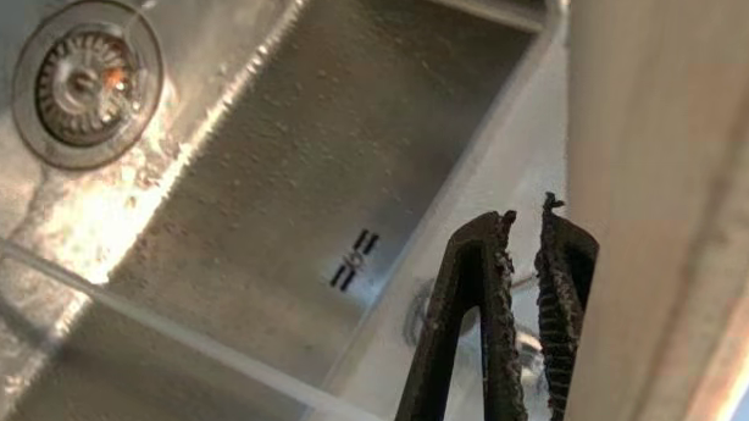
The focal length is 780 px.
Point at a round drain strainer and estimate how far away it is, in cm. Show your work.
Location: (88, 71)
Endpoints: (87, 0), (87, 167)
Size in pixels = 167 - 0 = 167 px
Physical size ≈ 10.7 cm
Depth = focal length × physical size / size in pixels = 780 × 10.7 / 167 = 50.0 cm
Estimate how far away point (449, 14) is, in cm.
62.6
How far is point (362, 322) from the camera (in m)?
0.532
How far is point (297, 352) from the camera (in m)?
0.527
